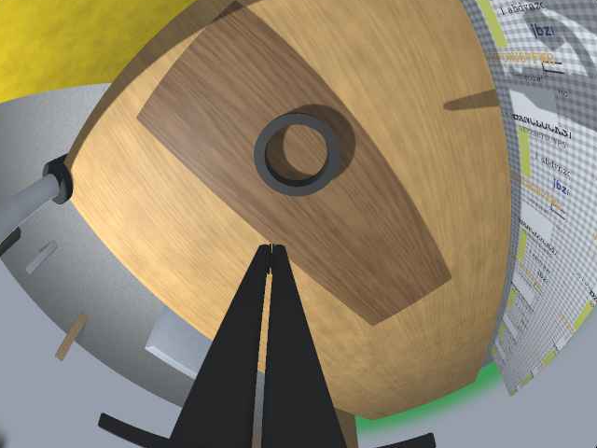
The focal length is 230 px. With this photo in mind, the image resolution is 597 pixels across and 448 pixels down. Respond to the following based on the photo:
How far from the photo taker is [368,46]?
21.4 cm

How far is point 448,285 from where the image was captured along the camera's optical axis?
42.2 centimetres

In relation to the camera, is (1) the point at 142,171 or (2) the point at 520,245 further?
(2) the point at 520,245

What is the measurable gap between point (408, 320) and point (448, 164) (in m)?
0.37

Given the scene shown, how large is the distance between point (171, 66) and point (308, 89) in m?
0.18

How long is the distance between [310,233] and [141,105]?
310mm

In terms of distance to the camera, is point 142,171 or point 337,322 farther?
point 337,322

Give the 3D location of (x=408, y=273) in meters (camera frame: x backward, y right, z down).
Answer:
(-0.395, 0.203, 0.093)

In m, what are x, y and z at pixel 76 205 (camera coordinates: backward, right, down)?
(-0.315, -0.443, -0.036)

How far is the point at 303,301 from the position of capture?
0.43 metres

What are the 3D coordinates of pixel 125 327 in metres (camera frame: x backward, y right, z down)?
(-1.662, -1.660, 0.997)

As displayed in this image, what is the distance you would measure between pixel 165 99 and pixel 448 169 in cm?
40.8

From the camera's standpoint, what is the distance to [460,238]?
14.12 inches

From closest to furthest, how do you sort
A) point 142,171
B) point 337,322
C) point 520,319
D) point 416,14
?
1. point 416,14
2. point 142,171
3. point 337,322
4. point 520,319

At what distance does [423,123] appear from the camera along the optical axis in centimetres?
26.2

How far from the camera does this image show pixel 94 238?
1128 mm

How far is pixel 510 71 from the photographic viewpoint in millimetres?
278

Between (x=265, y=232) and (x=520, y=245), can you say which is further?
(x=520, y=245)

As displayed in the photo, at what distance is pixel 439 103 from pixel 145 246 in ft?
1.73

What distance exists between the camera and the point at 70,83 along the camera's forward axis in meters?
0.33

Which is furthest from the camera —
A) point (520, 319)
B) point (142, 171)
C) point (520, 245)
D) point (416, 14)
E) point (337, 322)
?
point (520, 319)

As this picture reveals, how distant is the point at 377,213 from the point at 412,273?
15.9cm

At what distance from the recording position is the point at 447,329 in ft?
1.72
